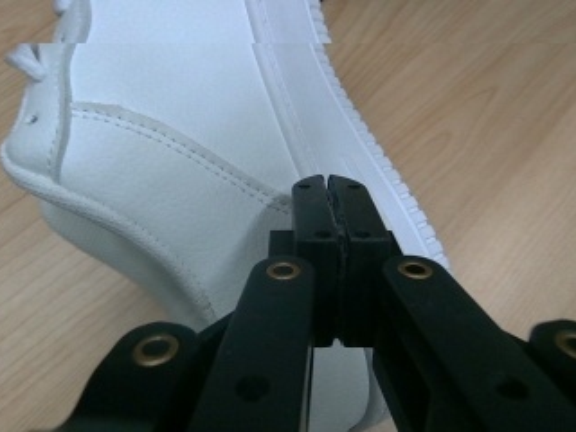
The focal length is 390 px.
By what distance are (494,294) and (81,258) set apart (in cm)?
20.4

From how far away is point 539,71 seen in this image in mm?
245

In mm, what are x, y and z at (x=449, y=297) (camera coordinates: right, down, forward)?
(28, 14, 68)

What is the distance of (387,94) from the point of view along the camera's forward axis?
23.1 cm

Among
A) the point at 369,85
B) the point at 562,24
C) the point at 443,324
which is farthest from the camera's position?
the point at 562,24

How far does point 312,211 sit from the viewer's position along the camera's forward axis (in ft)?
0.316

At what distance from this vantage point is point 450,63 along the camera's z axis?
9.54 inches

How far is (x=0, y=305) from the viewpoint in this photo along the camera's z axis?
0.181 m

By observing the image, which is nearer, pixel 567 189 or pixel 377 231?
pixel 377 231

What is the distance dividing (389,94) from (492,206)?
8.7 cm

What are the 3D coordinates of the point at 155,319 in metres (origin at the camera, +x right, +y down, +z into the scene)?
(-0.061, 0.048, 0.181)

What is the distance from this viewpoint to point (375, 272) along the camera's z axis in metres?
0.084

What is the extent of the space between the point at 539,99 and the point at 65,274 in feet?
0.935

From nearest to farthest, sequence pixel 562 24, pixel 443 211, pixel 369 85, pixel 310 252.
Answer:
1. pixel 310 252
2. pixel 443 211
3. pixel 369 85
4. pixel 562 24

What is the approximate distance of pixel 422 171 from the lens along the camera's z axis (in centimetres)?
21.5

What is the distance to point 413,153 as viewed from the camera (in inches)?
8.61

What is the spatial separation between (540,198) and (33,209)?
0.884 feet

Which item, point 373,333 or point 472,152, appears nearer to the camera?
point 373,333

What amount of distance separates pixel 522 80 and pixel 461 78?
4.1 centimetres

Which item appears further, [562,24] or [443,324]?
[562,24]

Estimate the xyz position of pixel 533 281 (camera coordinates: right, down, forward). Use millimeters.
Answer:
(128, 34, 198)

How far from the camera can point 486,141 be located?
225 mm

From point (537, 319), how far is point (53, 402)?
0.229 m
